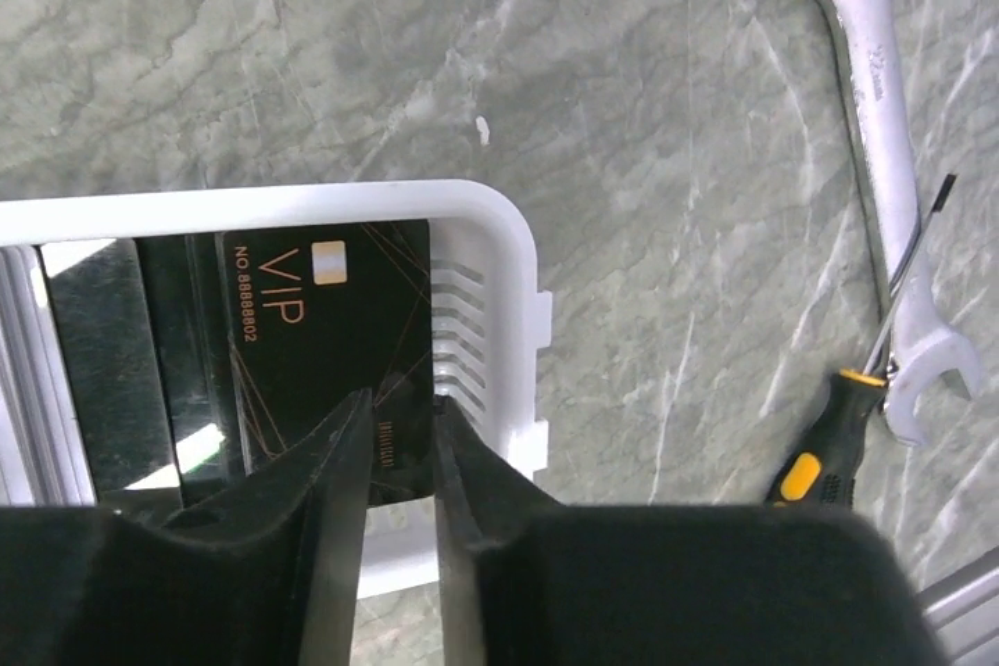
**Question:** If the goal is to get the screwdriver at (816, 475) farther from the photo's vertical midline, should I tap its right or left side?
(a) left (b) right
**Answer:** a

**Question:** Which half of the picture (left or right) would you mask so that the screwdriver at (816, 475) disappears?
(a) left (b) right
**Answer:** b

